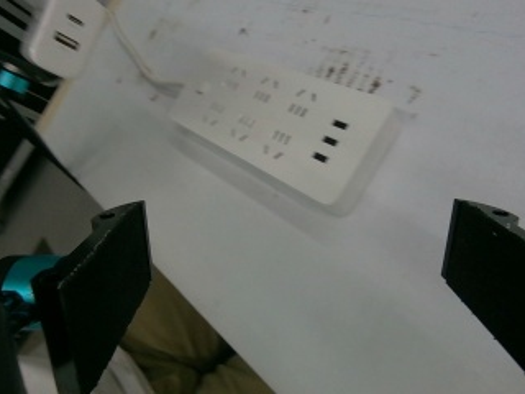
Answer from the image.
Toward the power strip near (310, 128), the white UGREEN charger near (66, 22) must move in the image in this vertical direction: down.
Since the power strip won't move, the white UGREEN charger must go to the right in the image to meet it.
